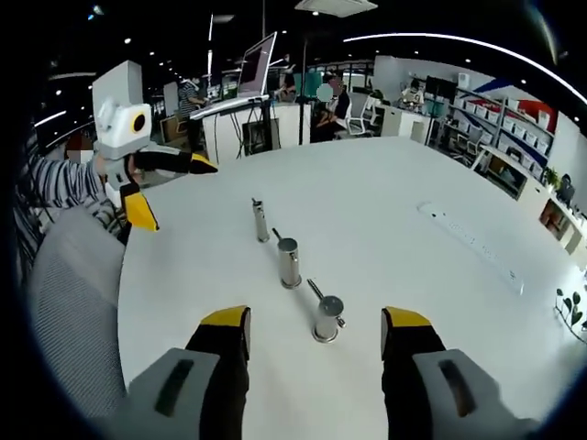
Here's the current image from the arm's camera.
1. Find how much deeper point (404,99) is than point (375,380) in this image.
3.304 m
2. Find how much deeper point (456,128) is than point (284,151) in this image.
2.658 m
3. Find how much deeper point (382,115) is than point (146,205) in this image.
2.896 m
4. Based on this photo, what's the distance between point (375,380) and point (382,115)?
3.880 m
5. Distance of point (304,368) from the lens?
0.149 m
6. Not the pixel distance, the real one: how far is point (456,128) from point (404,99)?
1.511 m
